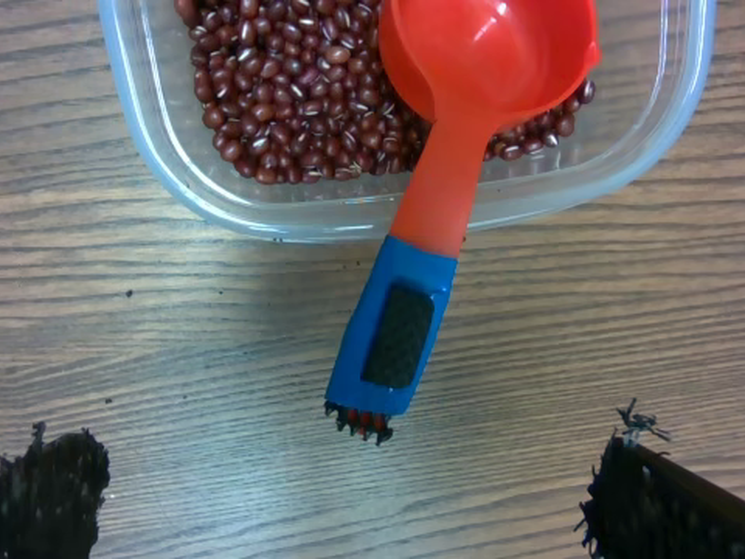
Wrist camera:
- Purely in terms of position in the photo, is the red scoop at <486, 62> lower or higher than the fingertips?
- Higher
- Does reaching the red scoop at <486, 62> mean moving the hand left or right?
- Right
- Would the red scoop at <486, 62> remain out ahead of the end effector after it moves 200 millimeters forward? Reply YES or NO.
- NO
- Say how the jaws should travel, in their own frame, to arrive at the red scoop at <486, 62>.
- 36 millimeters to the right, 67 millimeters up and 82 millimeters forward
